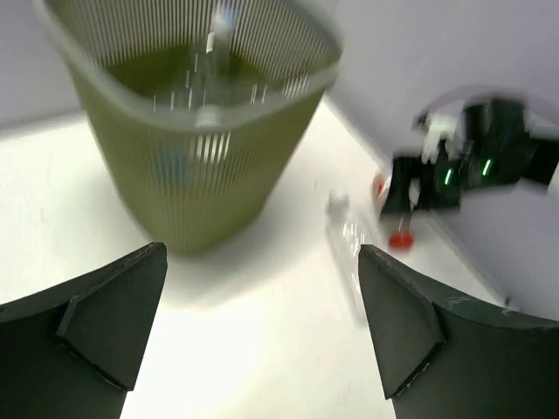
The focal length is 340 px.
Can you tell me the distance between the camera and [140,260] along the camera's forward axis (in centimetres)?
12.2

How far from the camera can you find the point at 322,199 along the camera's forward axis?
62.4 cm

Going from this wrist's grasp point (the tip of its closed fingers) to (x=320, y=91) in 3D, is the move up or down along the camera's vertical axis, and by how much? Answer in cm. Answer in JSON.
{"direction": "up", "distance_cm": 12.6}

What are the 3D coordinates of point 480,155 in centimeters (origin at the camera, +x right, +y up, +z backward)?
(25.8, 7.1, -42.1)

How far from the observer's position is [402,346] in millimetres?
98

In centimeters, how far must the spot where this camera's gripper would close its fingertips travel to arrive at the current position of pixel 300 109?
19.3

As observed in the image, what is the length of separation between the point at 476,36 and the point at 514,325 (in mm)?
621

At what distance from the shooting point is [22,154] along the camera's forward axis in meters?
0.53

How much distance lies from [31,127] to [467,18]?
0.72 meters

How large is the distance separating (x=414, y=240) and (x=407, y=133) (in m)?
0.23

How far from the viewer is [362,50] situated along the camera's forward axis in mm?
709

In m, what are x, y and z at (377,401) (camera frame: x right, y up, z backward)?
(0.144, -0.258, -0.465)

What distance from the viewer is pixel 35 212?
1.605ft

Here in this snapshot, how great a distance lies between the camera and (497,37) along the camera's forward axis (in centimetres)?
51.0

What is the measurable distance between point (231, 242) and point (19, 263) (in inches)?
11.25

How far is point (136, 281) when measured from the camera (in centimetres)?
11.9

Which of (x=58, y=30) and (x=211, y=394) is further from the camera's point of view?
(x=211, y=394)

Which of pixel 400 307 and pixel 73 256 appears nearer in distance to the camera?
pixel 400 307

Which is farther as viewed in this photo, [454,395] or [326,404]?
[326,404]

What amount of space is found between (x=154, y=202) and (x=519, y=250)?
2.019 ft

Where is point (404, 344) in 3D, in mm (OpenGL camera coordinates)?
(37, -37, -96)

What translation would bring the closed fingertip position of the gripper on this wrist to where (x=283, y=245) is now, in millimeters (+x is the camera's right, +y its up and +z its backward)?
(22, -36, -407)

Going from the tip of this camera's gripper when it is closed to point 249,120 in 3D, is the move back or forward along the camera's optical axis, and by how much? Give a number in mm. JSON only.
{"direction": "forward", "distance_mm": 109}

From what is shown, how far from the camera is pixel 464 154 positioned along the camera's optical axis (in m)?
0.45

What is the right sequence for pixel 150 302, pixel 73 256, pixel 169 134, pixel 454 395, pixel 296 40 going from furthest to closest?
1. pixel 73 256
2. pixel 296 40
3. pixel 169 134
4. pixel 150 302
5. pixel 454 395

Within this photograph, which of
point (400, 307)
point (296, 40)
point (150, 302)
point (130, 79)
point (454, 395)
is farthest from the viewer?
point (130, 79)
